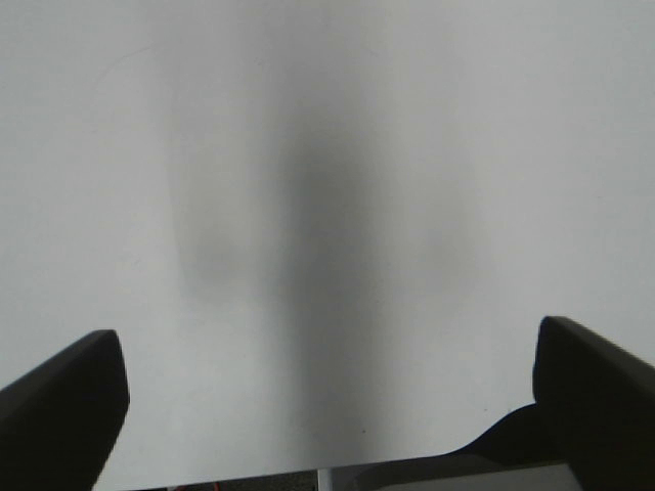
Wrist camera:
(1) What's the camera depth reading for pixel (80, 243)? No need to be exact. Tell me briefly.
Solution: The camera's distance to pixel (80, 243) comes out to 27 cm.
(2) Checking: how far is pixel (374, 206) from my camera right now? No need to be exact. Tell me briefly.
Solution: The camera's distance to pixel (374, 206) comes out to 28 cm.
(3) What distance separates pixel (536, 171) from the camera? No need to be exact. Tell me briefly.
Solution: Pixel (536, 171) sits 29 cm from the camera.
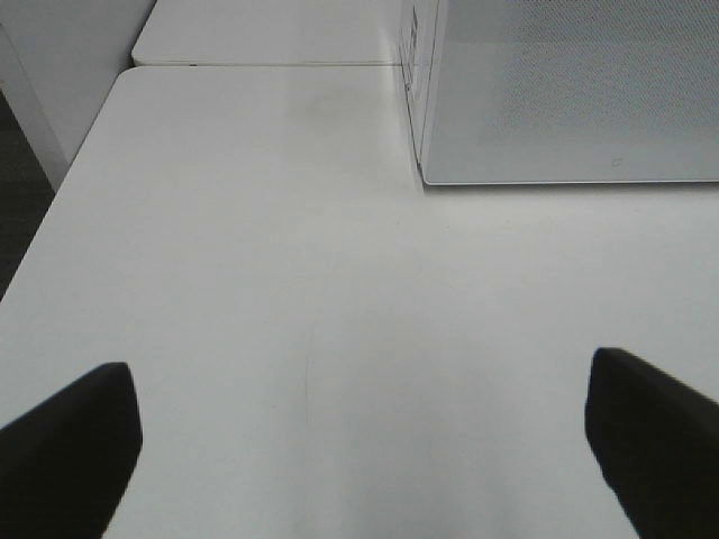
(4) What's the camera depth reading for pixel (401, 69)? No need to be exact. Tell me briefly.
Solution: The camera's distance to pixel (401, 69) comes out to 69 cm.
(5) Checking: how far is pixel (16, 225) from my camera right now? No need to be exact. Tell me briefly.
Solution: The camera's distance to pixel (16, 225) comes out to 151 cm.
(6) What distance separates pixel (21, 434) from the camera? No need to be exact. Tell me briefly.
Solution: Pixel (21, 434) sits 9 cm from the camera.
